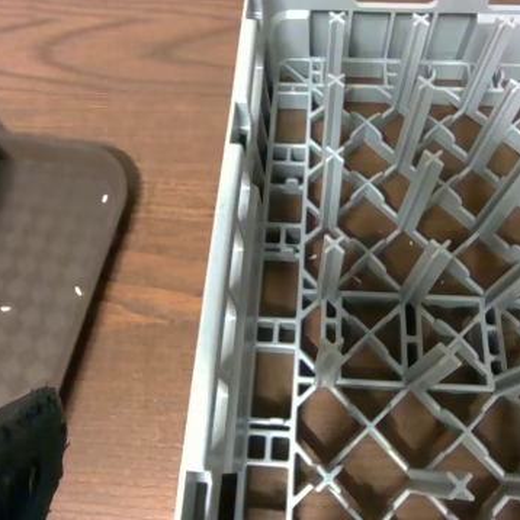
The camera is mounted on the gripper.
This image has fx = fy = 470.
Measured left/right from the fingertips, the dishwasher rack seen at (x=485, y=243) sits 13.3 cm right.
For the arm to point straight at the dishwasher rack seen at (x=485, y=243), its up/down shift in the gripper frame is 5.4 cm down.
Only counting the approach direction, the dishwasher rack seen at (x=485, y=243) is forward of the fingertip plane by 22.5 cm.
